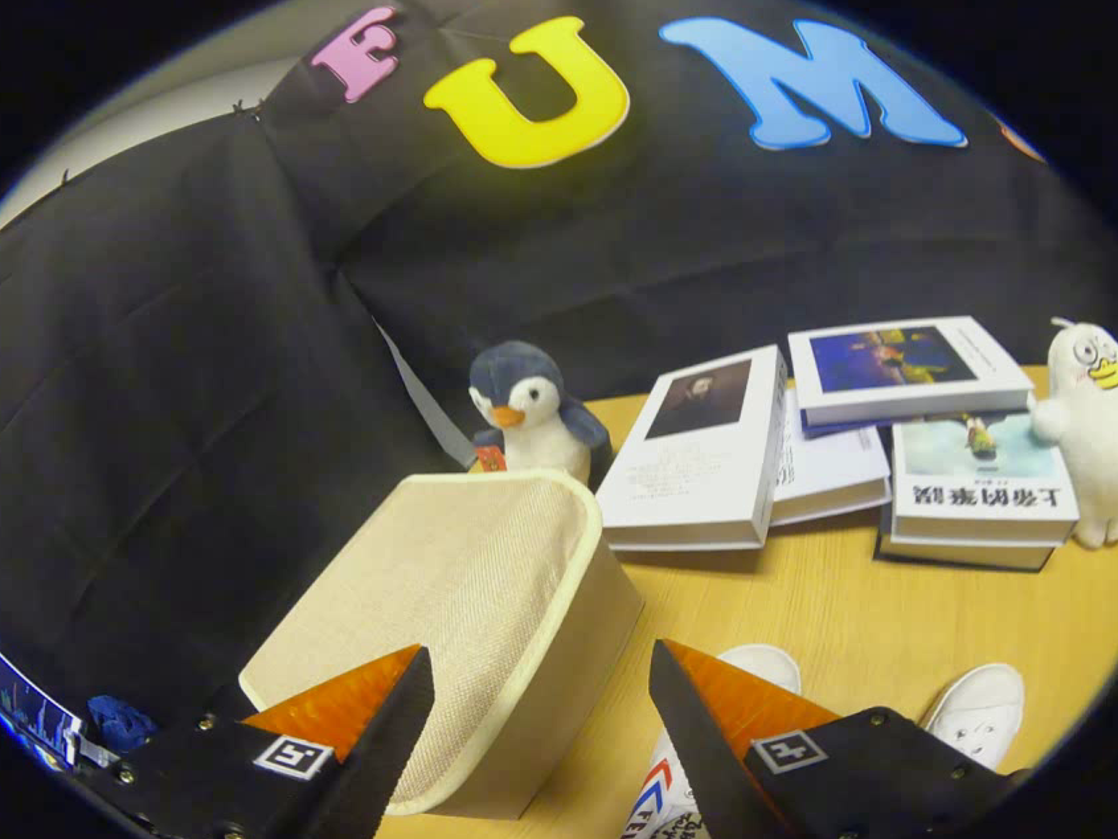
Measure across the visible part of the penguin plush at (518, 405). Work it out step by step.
Real size ≈ 14.7 cm
Edge pixels: (470, 393), (605, 428)
Size in pixels = √((605 - 470)² + (428 - 393)²) = 139 px
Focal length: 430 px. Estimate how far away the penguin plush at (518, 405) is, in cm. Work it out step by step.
Distance = focal length · real size / size in pixels = 430 · 14.7 / 139 = 45.5 cm
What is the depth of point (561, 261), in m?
0.600
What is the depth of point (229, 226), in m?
0.631
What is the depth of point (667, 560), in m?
0.383
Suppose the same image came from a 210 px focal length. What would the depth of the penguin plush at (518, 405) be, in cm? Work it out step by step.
Distance = focal length · real size / size in pixels = 210 · 14.7 / 139 = 22.2 cm
